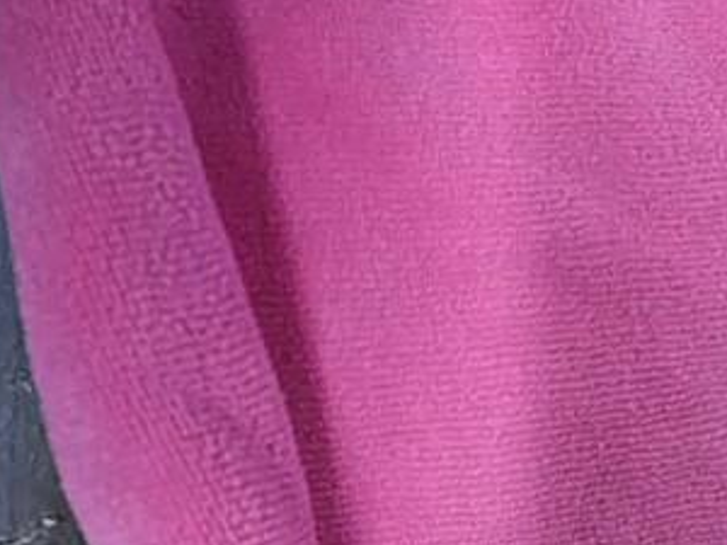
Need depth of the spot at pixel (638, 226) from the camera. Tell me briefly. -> Close to 4.3 inches.
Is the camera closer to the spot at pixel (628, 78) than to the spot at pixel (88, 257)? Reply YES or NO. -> NO
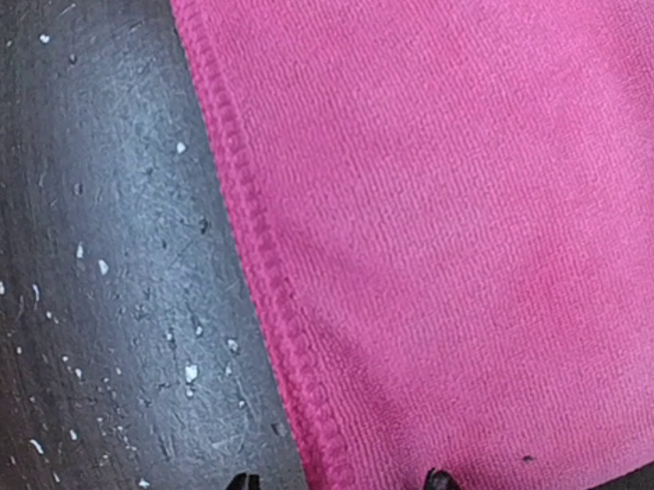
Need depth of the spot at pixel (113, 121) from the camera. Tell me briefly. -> Close to 5.0 inches.
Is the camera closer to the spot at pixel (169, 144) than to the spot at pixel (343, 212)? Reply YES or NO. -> NO
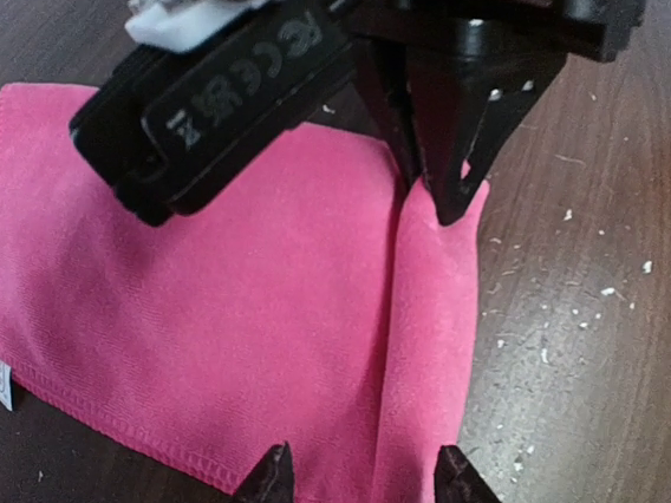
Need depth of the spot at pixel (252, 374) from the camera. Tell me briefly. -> Close to 5.3 inches.
